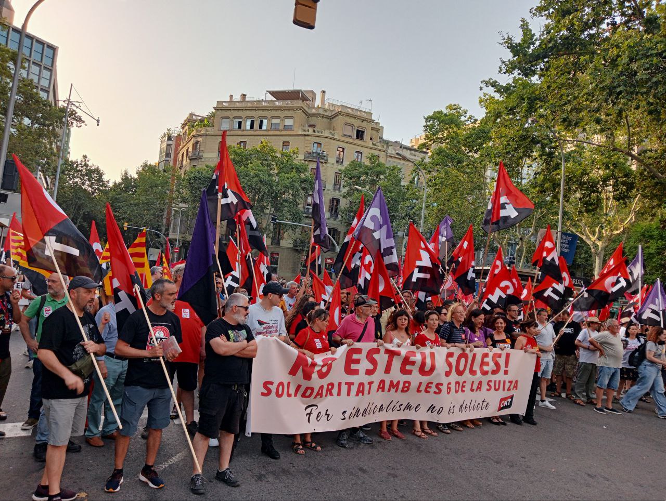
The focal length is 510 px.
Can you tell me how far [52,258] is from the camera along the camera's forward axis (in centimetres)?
418

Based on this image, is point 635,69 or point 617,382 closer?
point 617,382

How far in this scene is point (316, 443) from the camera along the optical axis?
5.92 metres

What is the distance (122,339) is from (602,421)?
7925 millimetres

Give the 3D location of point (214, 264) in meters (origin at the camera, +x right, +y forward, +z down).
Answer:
(-1.22, 5.18, 0.14)

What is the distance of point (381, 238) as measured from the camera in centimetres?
750

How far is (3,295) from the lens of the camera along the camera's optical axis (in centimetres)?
539

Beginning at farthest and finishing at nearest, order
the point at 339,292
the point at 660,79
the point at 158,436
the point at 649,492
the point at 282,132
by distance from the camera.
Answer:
the point at 282,132, the point at 660,79, the point at 339,292, the point at 649,492, the point at 158,436

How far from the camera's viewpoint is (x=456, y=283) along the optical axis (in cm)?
1228

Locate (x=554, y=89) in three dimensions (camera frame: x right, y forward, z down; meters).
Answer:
(6.83, 15.62, -4.99)

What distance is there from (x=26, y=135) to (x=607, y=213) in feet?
104

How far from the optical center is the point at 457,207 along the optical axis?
34.1 m

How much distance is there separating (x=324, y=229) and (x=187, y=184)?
4052 centimetres

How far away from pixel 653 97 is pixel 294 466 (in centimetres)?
1262

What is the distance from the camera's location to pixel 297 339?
5.82 metres

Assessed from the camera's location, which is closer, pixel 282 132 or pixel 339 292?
pixel 339 292

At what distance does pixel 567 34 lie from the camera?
15.5 meters

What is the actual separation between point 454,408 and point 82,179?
55636 millimetres

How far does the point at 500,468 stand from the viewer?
569 cm

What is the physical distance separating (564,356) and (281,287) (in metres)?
7.05

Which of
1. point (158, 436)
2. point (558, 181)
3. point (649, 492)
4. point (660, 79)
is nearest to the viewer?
point (158, 436)

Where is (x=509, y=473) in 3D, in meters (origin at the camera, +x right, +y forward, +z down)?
(1.93, 5.54, 2.45)

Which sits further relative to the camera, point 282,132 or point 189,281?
point 282,132
